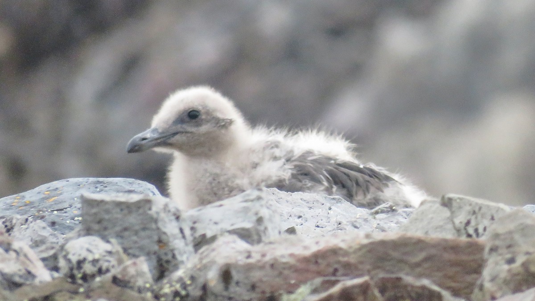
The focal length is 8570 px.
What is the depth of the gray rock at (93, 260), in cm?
681.2
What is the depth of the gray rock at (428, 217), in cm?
714.9
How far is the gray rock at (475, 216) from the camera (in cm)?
711.7
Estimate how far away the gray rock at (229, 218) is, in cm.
712.0
